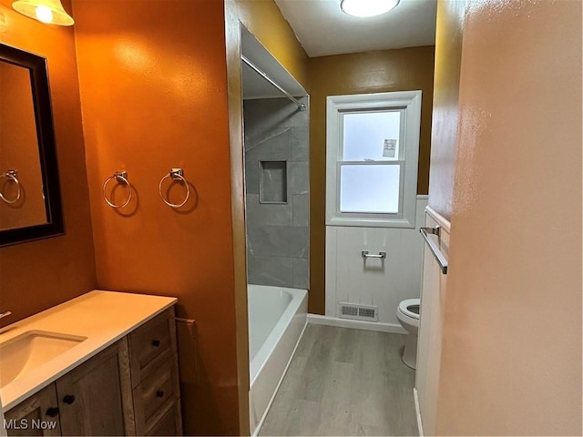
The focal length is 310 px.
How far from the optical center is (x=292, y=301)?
111 inches

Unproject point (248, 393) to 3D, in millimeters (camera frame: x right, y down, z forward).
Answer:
(-232, 939, 1670)

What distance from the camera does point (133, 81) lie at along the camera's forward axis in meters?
1.46

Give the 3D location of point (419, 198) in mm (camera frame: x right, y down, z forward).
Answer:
(1102, -169, 2686)

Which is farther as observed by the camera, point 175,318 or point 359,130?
point 359,130

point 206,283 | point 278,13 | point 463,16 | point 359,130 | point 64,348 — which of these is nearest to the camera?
point 463,16

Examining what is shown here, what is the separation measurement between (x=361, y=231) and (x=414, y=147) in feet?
2.80

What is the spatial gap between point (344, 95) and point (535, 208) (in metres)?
2.51

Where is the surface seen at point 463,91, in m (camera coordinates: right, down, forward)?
(0.46, -0.34, 0.84)

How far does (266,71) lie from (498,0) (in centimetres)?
180

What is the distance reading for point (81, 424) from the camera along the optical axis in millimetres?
1080

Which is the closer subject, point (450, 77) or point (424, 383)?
point (450, 77)

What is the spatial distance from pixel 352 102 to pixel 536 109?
2.43 metres

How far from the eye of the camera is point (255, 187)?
3023mm

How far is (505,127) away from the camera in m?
0.56

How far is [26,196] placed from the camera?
132 cm

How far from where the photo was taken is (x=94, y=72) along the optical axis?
1.51 meters

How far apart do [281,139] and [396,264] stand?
1.55 metres

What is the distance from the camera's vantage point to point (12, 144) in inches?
49.5

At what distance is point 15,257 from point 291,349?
1.90 m

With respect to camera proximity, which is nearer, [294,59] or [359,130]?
[294,59]

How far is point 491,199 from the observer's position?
620mm

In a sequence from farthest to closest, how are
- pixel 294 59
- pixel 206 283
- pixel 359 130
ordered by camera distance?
pixel 359 130, pixel 294 59, pixel 206 283
